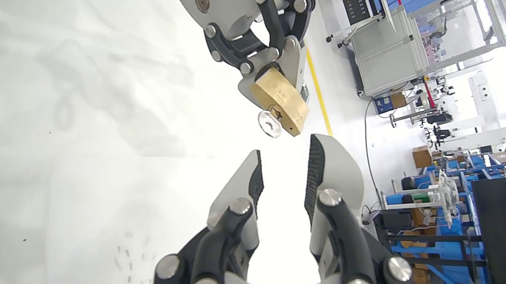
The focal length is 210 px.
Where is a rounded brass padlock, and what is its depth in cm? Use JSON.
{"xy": [280, 100], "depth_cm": 14.3}
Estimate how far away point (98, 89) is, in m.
0.25
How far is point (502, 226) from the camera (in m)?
1.62
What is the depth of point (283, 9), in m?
0.13
